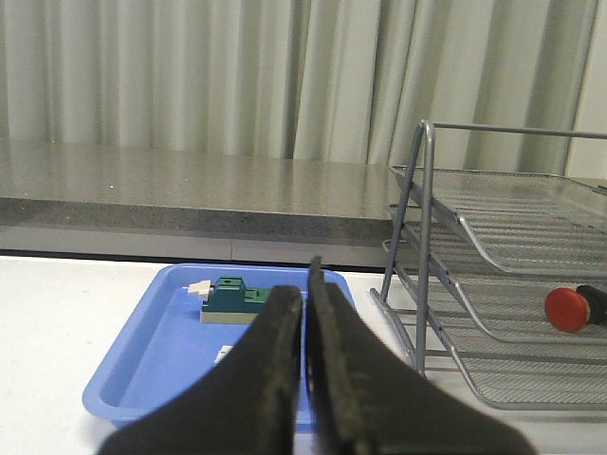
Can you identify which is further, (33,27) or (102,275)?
(33,27)

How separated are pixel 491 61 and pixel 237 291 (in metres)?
1.07

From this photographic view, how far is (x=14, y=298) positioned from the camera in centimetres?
60.5

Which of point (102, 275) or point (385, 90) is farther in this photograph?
point (385, 90)

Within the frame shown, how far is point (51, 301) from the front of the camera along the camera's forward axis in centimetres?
60.4

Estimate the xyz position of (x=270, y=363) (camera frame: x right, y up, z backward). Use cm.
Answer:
(-0.6, -2.6, -7.8)

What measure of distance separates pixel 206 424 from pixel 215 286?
53.4 cm

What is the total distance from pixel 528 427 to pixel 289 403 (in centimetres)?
44.4

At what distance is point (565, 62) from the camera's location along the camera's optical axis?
4.198ft

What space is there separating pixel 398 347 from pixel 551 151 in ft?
3.42

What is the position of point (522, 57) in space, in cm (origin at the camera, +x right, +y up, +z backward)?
(59.5, 40.7, -128.1)

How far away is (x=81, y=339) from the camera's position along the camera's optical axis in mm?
524

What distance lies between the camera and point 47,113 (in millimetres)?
1282

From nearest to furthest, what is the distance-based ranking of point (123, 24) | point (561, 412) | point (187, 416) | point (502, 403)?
point (187, 416), point (502, 403), point (561, 412), point (123, 24)

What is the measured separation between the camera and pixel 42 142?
125.3 cm

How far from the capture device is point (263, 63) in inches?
49.81

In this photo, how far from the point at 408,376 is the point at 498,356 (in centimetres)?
51.5

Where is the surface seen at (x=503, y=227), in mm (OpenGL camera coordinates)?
(219, -24, -515)

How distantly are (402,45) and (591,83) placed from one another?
0.53 meters

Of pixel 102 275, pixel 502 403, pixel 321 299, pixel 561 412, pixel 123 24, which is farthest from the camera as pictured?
pixel 123 24

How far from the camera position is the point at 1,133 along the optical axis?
1255mm

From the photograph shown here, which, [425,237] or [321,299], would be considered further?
[425,237]

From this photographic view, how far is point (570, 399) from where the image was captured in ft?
1.50
